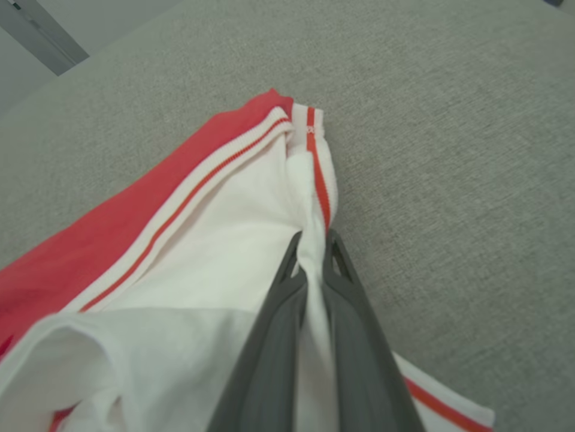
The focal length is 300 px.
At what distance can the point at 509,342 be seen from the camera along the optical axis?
0.307ft

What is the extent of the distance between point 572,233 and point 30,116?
0.38 m

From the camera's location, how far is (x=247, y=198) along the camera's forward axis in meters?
0.13

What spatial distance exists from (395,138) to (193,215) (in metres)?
0.10

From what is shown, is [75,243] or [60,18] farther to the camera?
[60,18]

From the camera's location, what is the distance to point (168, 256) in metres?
0.14

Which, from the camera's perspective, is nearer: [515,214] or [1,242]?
[515,214]

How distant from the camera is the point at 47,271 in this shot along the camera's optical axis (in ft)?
0.50

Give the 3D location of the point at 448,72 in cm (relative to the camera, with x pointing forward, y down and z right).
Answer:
(14.7, -7.5, 8.4)

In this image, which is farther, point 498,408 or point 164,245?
point 164,245

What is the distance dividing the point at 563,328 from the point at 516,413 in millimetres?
32

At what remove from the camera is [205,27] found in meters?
0.24

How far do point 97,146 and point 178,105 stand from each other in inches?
2.39

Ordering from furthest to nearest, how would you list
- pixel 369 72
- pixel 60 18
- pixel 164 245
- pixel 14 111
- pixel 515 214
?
1. pixel 60 18
2. pixel 14 111
3. pixel 369 72
4. pixel 164 245
5. pixel 515 214

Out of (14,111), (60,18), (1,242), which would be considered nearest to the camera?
(1,242)

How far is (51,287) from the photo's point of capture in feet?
0.49

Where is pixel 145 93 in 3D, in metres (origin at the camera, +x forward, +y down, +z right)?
(0.212, -0.087, -0.101)

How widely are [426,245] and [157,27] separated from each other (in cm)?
29.6

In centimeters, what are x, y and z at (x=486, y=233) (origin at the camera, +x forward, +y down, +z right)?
(10.9, 0.7, 7.7)

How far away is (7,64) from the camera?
526mm

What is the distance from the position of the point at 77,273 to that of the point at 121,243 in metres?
0.03

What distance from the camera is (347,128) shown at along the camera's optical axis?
14.7 centimetres

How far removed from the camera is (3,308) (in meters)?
0.15
